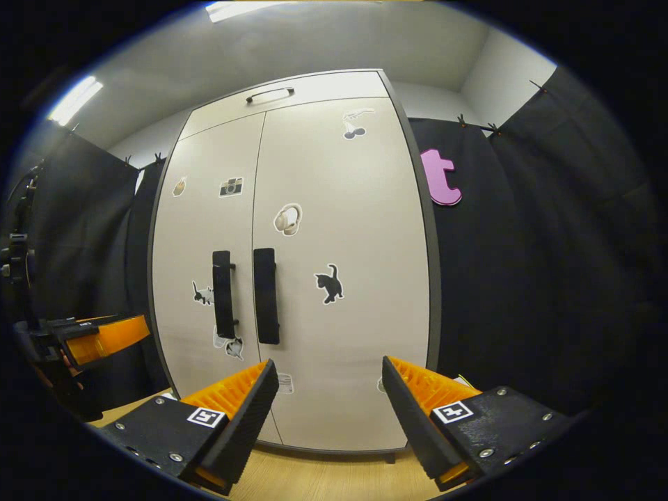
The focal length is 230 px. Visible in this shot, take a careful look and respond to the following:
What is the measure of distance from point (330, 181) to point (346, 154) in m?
0.06

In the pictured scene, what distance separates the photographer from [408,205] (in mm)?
295

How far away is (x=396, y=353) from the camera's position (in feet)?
0.89

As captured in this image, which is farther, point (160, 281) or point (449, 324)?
point (449, 324)

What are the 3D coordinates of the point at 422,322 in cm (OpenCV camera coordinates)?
(12.1, 11.0, 27.1)

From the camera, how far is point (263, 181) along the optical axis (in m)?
0.34

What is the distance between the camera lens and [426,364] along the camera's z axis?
10.17 inches

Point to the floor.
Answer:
[325, 476]

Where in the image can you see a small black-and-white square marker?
[454, 412]

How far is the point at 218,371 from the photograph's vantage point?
30.7 cm

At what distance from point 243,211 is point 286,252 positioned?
0.11 metres

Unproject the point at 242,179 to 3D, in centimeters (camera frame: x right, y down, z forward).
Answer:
(-15.8, -14.2, 34.6)

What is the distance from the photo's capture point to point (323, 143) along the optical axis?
1.085 feet

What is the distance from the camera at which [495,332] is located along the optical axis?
59.5cm

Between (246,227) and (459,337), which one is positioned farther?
(459,337)

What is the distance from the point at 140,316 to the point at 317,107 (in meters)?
0.93

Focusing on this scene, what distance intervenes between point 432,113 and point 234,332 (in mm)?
1723

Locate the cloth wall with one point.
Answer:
[540,265]

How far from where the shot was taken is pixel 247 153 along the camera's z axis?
1.164 feet

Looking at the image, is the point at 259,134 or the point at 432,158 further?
the point at 432,158

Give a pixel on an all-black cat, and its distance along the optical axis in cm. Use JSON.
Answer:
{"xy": [330, 282], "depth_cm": 29.7}
